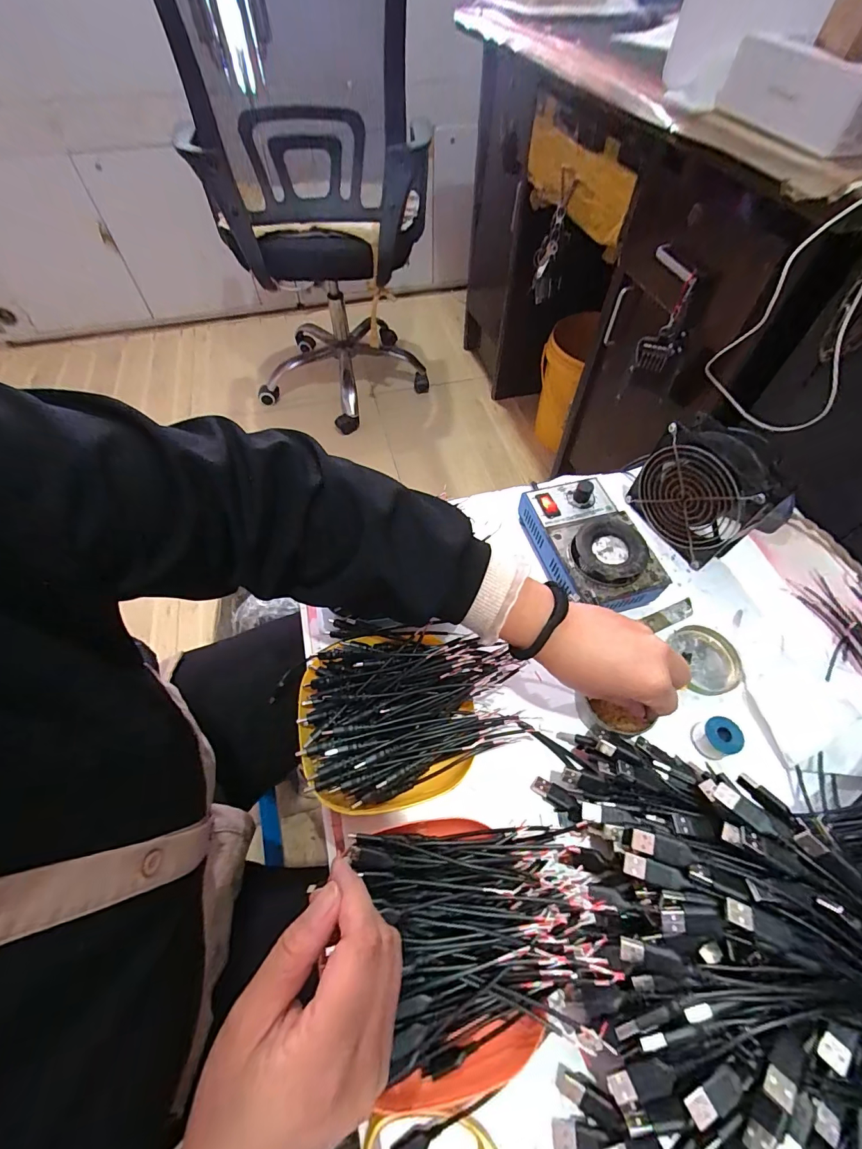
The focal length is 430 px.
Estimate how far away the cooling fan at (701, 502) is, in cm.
45.3
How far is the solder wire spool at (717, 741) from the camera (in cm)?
36.6
